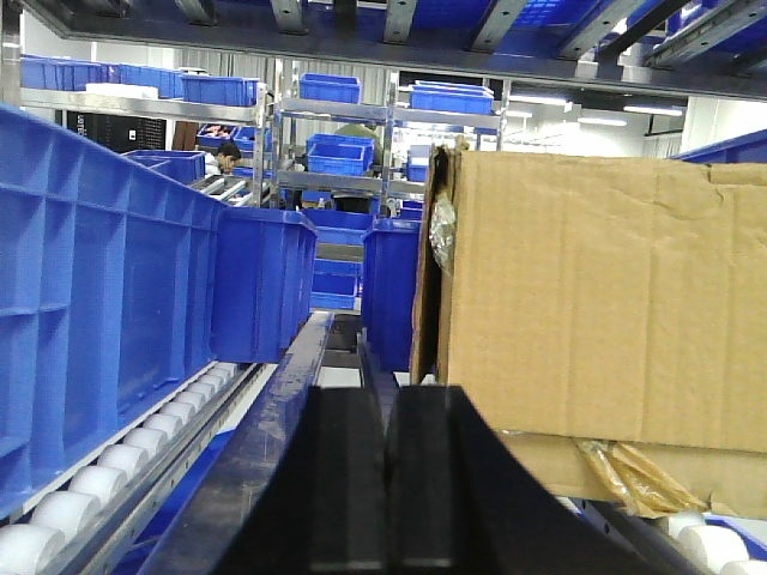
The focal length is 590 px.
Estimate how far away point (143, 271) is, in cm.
42.0
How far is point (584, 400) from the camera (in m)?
0.34
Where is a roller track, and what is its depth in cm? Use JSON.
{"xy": [109, 468], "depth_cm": 33.8}
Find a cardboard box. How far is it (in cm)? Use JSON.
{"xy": [599, 301], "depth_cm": 34.2}
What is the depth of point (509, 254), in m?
0.34
